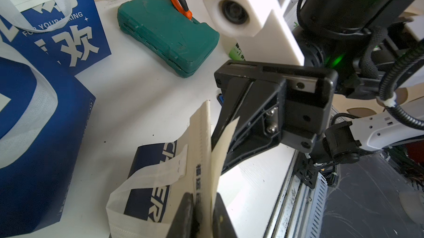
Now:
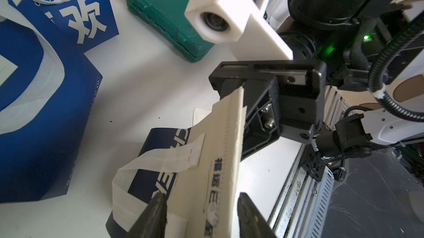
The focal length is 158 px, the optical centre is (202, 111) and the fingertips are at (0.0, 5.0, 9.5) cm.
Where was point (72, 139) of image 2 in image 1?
[66, 164]
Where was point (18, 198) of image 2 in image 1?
[10, 233]
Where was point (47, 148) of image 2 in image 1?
[39, 177]
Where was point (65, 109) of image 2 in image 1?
[58, 136]
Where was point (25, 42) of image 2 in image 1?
[18, 75]
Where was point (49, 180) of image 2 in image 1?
[42, 210]
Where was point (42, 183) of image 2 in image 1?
[35, 214]
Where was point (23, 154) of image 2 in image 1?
[16, 187]
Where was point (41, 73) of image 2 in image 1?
[34, 103]
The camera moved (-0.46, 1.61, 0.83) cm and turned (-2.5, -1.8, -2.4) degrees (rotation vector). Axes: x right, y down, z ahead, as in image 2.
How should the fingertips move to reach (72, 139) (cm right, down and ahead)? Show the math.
In image 1: (66, 164)
Lens distortion: small, but non-square pixels can throw off triangulation
Depth ≈ 23.0 cm
Right of the camera ≈ -18.9 cm
Down from the camera ≈ 3.8 cm
Offset = (right, down, depth) - fingertips = (-18.9, 3.8, 23.0) - (0.0, 5.0, 9.5) = (-18.9, -1.2, 13.5) cm
Would closing now pinch that exact spot? no
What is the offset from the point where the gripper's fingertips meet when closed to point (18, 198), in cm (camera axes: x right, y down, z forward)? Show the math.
In image 1: (10, 233)
Lens distortion: small, but non-square pixels can throw off triangulation
Depth ≈ 16.2 cm
Right of the camera ≈ -19.0 cm
Down from the camera ≈ 8.4 cm
Offset = (right, down, depth) - fingertips = (-19.0, 8.4, 16.2) - (0.0, 5.0, 9.5) = (-19.0, 3.4, 6.7) cm
Would closing now pinch that exact spot? no
